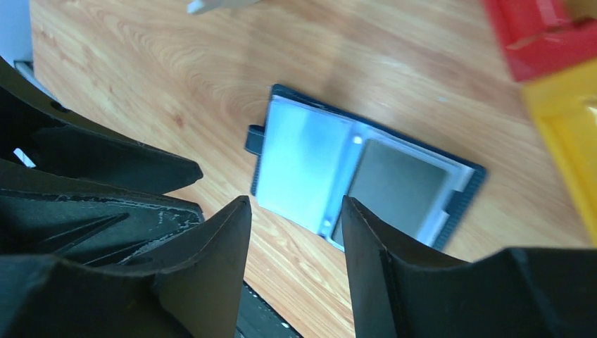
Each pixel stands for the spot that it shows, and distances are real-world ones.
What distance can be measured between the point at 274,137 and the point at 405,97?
99 millimetres

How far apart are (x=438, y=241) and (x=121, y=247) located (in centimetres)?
18.4

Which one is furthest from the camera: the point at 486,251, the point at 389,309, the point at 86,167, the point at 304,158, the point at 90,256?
the point at 304,158

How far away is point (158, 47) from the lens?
30.6cm

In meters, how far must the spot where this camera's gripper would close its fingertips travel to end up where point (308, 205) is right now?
0.090

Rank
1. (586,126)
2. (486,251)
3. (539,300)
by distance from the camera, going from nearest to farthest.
1. (539,300)
2. (586,126)
3. (486,251)

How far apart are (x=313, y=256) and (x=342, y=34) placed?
178 mm

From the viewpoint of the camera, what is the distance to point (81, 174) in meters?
0.166

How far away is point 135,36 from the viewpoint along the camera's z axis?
32.2cm

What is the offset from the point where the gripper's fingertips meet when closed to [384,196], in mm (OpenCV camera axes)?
(66, 1, 53)

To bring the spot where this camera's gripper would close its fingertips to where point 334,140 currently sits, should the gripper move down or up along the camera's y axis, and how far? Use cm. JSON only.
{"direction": "up", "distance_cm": 3.7}

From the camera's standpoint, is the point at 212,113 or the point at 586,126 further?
the point at 212,113

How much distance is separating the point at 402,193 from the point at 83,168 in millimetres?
189

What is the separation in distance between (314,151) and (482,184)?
0.110 meters

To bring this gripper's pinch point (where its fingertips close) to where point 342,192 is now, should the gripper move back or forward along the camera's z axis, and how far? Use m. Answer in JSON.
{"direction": "forward", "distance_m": 0.070}

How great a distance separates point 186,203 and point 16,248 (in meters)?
0.069

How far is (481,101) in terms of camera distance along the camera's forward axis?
0.552ft

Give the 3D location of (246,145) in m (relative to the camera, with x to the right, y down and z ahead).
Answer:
(-0.041, -0.018, 0.254)

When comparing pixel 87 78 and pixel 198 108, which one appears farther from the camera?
pixel 87 78

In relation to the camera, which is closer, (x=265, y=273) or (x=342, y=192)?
(x=342, y=192)

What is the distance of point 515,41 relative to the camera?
0.124m

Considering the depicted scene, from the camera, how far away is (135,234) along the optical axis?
145 millimetres

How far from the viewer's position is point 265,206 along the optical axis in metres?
0.263

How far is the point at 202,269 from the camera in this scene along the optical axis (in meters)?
0.074

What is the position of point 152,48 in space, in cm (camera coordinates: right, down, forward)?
(-14.9, -12.3, 31.2)

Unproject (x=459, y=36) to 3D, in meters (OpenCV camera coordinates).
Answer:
(0.091, -0.073, 0.167)

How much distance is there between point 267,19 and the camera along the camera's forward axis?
0.230 meters
